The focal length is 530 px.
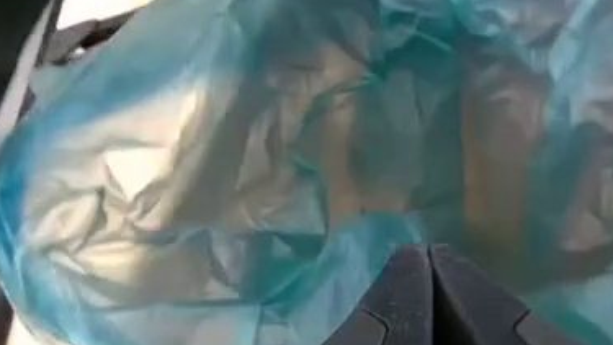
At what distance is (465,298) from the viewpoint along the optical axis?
7.6 centimetres

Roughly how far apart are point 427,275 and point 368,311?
0.017 metres

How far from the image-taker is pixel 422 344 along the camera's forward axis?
0.208 ft

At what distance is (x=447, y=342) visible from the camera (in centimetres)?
8.1

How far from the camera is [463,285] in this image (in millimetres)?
80

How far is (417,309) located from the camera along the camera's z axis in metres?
0.072

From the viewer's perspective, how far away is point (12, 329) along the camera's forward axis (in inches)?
20.88

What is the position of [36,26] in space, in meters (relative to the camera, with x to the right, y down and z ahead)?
(-0.081, -0.044, 0.174)

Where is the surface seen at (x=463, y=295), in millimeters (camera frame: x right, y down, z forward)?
(24, 18, 77)

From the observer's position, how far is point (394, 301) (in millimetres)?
75

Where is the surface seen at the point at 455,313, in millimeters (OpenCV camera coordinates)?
(22, 20, 74)

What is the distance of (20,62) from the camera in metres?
0.178

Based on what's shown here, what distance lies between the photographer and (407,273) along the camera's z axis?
0.279ft
